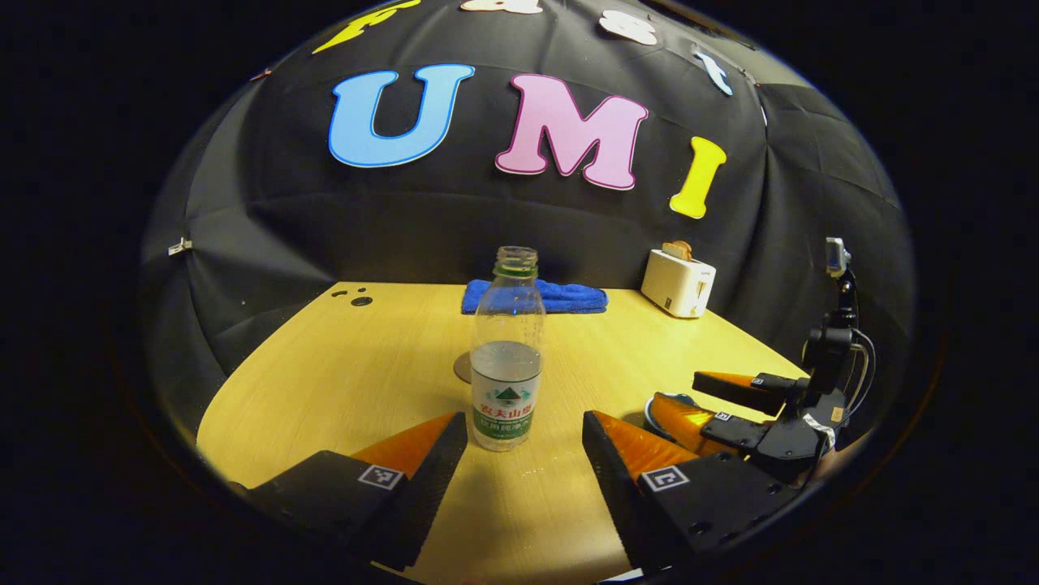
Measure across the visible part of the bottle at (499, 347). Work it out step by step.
Real size ≈ 5.4 cm
Opposite edges: (471, 346), (541, 350)
Apparent size = √((541 − 471)² + (350 − 346)²) = 70 px
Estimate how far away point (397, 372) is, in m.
0.34
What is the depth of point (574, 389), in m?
0.35
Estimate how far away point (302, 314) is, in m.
0.43
